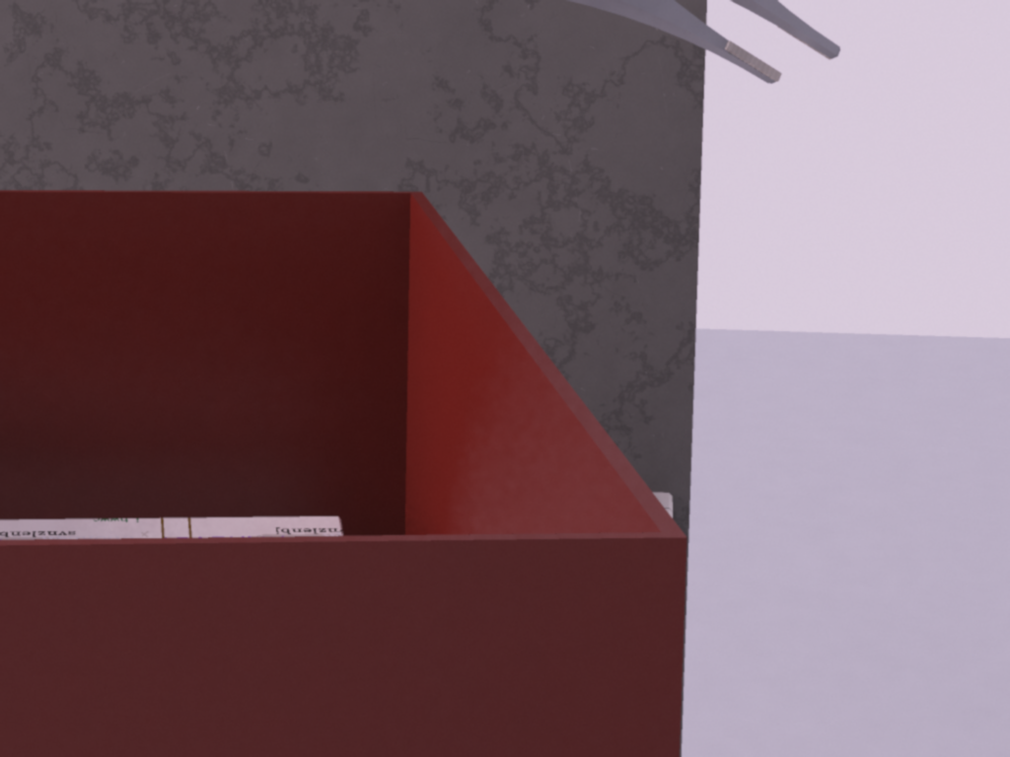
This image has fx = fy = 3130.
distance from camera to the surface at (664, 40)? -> Approximately 1.71 m.
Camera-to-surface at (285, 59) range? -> Approximately 1.72 m.
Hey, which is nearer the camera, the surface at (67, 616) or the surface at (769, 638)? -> The surface at (67, 616).
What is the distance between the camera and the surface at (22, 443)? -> Approximately 1.33 m.
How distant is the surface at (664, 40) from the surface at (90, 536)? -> Approximately 0.58 m.
